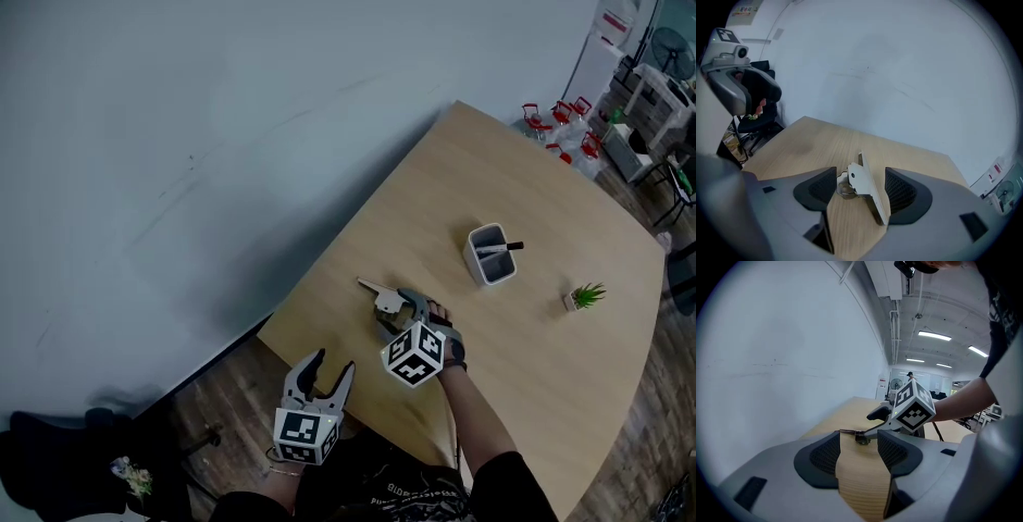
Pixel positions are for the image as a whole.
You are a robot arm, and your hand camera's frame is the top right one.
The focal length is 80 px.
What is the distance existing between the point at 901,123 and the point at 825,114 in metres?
0.547

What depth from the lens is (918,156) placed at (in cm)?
28.1

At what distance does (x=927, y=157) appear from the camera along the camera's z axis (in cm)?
28.8

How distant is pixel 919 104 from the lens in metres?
0.389

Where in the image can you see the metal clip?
(863, 184)

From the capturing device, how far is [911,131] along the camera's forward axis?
0.472 m

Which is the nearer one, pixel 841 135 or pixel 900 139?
pixel 841 135

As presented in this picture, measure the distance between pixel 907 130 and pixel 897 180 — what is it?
510 mm

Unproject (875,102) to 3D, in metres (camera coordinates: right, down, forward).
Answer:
(0.103, -0.172, 0.468)

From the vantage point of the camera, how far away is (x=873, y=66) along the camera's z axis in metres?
0.379

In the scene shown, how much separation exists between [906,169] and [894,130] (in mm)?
333

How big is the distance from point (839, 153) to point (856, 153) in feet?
0.158

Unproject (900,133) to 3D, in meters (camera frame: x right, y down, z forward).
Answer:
(0.284, 0.024, 0.499)

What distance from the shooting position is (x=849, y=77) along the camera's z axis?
440 millimetres

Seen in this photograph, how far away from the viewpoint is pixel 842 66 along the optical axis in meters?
0.418

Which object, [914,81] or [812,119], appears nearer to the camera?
[812,119]

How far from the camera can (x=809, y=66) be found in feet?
1.382

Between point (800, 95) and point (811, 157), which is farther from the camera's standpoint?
point (800, 95)
